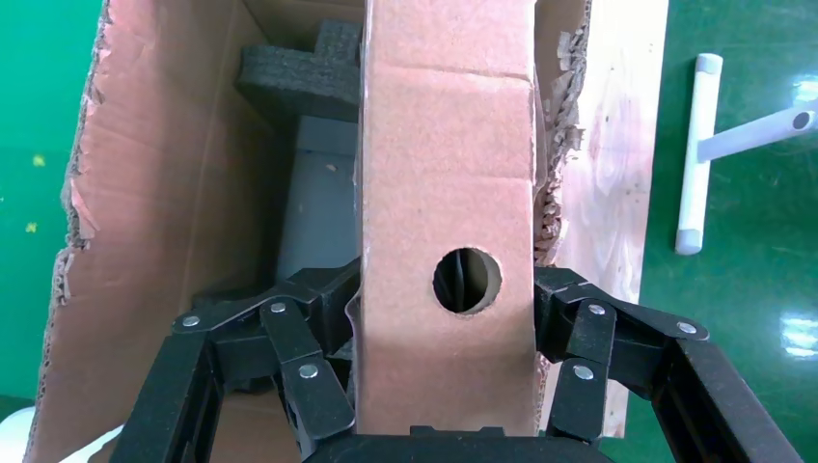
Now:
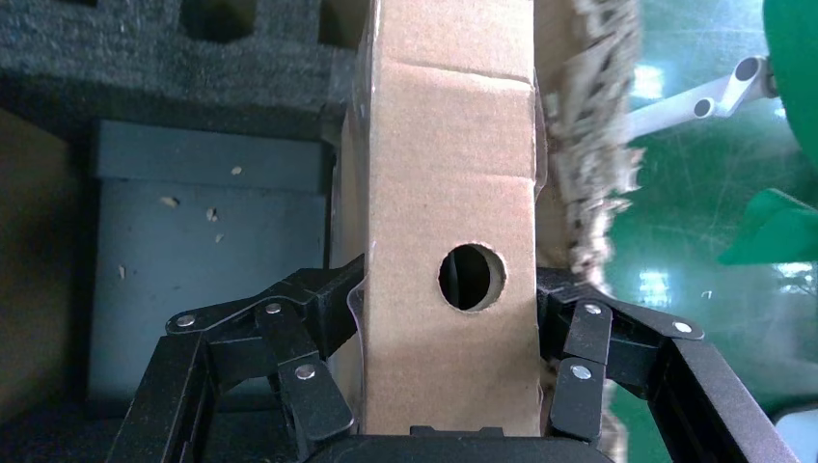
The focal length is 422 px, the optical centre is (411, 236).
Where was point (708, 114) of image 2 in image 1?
[807, 126]
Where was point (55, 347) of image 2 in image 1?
[259, 251]
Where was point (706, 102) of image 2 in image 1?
[806, 115]
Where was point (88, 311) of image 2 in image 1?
[279, 231]
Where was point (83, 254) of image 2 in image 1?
[279, 196]
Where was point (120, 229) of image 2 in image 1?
[302, 182]
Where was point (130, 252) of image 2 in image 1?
[306, 197]
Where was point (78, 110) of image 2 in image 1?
[292, 108]
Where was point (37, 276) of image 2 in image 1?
[256, 206]
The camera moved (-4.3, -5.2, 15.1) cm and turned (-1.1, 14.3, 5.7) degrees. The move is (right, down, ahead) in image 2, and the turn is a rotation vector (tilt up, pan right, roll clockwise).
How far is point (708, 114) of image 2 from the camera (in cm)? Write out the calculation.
Match in image 1: (807, 126)
Lens distortion: small
Corrected for the turn = (807, 126) rotated by (1.1, -14.3, -5.7) degrees = (635, 108)
Disparity in x = 635 - 708 = -73 px
Pixels from centre = 635 - 411 = 224 px
Depth = (focal length * move right - pixels from centre * move ahead) / disparity = (422 * (-4.3) - 224 * 15.1) / (-73) = (-1814.6 - 3382.4) / (-73) = -5197 / (-73) = 71.2 cm
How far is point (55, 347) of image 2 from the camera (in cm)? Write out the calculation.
Match in image 1: (259, 251)
Lens distortion: small
Corrected for the turn = (259, 251) rotated by (1.1, -14.3, -5.7) degrees = (128, 267)
Disparity in y = 267 - 347 = -80 px
Pixels from centre = 267 - 236 = 31 px
Depth = (focal length * move down - pixels from centre * move ahead) / disparity = (422 * (-5.2) - 31 * 15.1) / (-80) = (-2194.4 - 468.1) / (-80) = -2662.5 / (-80) = 33.3 cm
